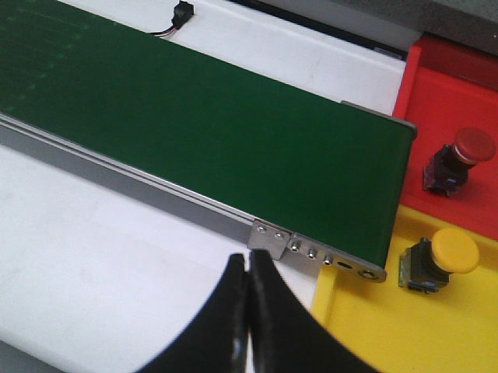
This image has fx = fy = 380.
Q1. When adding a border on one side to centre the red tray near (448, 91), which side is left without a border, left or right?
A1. left

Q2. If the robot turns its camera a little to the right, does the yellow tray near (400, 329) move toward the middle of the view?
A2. yes

